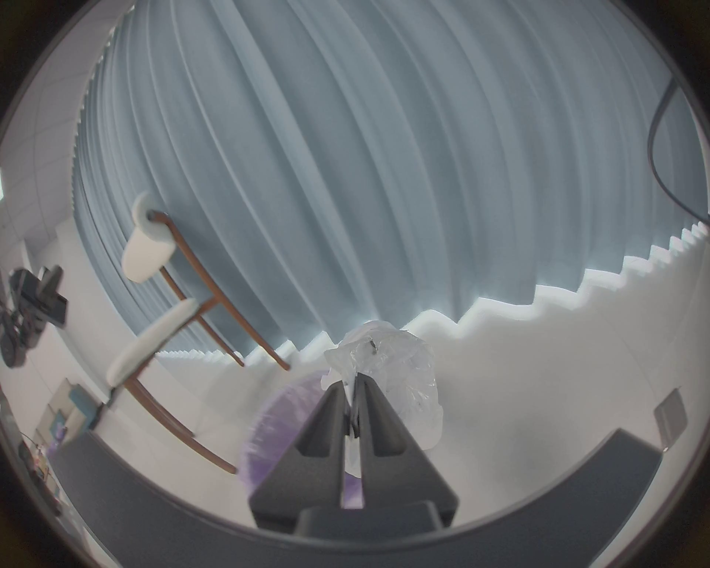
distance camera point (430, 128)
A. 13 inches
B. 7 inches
A
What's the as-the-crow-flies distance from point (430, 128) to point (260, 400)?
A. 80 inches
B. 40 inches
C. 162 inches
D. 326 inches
B
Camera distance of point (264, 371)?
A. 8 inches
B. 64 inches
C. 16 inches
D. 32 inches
D
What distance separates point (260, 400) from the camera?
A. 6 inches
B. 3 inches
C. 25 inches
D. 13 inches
C
